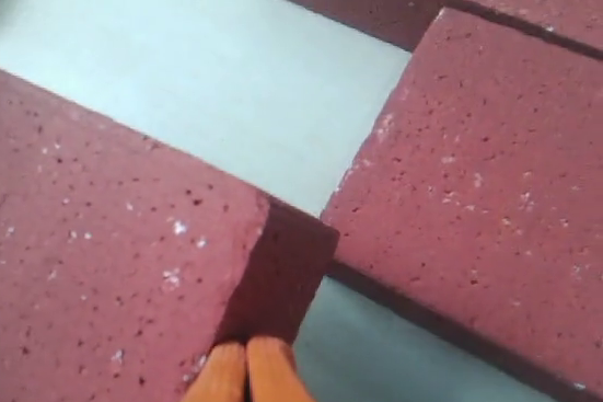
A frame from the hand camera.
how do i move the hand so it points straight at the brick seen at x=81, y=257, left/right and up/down Move 38 millimetres left and 24 millimetres up to align with the brick seen at x=81, y=257.
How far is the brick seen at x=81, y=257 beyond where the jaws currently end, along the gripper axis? Approximately 14 millimetres.
